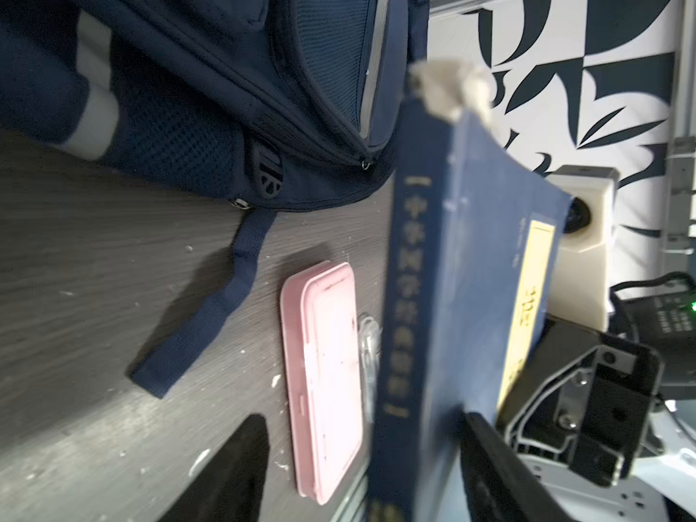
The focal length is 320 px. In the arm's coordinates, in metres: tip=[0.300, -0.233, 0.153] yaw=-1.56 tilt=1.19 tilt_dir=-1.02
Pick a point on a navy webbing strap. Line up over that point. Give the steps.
Navy webbing strap: at (175, 354)
Spot straight below the gripper: (100, 371)
Error right in the picture ≈ 0.035 m
Error up in the picture ≈ 0.000 m
Picture right, in the arm's axes = (cos(yaw), sin(yaw)) = (cos(-1.56), sin(-1.56)) = (0.011, -1.000)
Picture up, in the arm's axes = (-sin(yaw), cos(yaw)) = (1.000, 0.011)
Move = error right * picture right + error up * picture up = 0.035 * (0.011, -1.000) + 0.000 * (1.000, 0.011) = (0.000, -0.035) m
New position = tip + move = (0.300, -0.233) + (0.000, -0.035) = (0.300, -0.268) m
Length of the move = sqrt(0.000^2 + (-0.035)^2) = 0.035 m
Lined up before moving (within 0.02 m)? 0.035 >= 0.02, so no
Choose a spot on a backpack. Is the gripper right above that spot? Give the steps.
Backpack: at (207, 84)
Spot straight below the gripper: (100, 371)
Error right in the picture ≈ 0.016 m
Error up in the picture ≈ 0.126 m
Picture right, in the arm's axes = (cos(yaw), sin(yaw)) = (cos(-1.56), sin(-1.56)) = (0.011, -1.000)
Picture up, in the arm's axes = (-sin(yaw), cos(yaw)) = (1.000, 0.011)
Move = error right * picture right + error up * picture up = 0.016 * (0.011, -1.000) + 0.126 * (1.000, 0.011) = (0.126, -0.015) m
New position = tip + move = (0.300, -0.233) + (0.126, -0.015) = (0.426, -0.248) m
Length of the move = sqrt(0.126^2 + (-0.015)^2) = 0.127 m
Lined up (within 0.02 m)? 0.127 >= 0.02, so no
